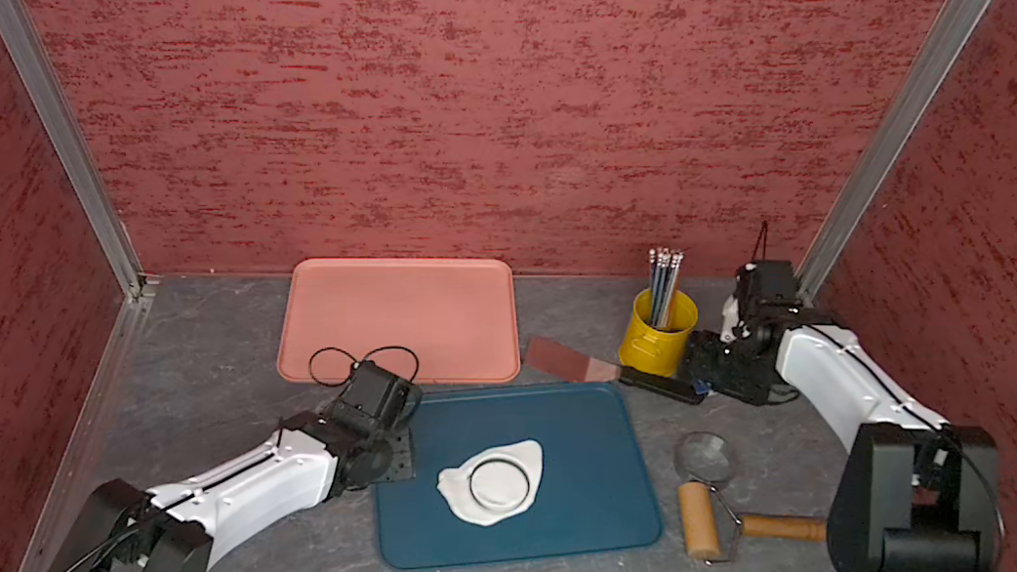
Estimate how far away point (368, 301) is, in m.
1.189
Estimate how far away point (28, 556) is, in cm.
96.8
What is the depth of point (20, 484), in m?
0.955
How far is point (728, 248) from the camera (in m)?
1.220
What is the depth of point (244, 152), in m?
1.065
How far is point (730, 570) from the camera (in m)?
0.908
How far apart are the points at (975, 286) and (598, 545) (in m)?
0.574
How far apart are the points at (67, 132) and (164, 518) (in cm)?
76.1
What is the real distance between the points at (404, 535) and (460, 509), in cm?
8.1
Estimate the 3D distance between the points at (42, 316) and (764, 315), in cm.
93.1
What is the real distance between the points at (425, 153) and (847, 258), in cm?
71.8
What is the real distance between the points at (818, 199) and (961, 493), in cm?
74.5
